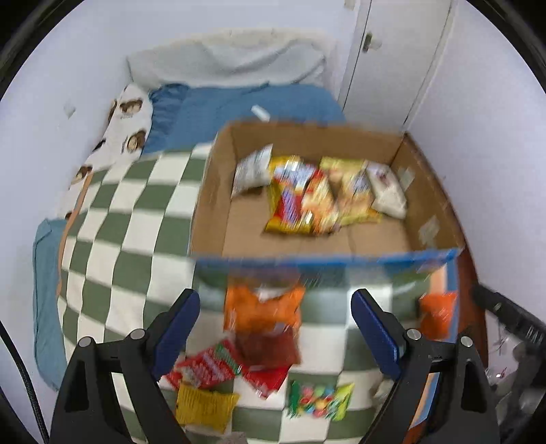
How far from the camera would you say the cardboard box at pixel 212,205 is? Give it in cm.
26.5 cm
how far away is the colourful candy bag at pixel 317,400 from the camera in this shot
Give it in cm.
22.3 cm
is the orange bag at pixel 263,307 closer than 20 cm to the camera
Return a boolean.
false
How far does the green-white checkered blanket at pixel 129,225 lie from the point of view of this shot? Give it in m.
0.316 m
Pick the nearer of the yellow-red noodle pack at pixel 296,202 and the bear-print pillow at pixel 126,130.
the yellow-red noodle pack
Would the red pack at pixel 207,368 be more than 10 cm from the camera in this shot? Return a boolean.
true
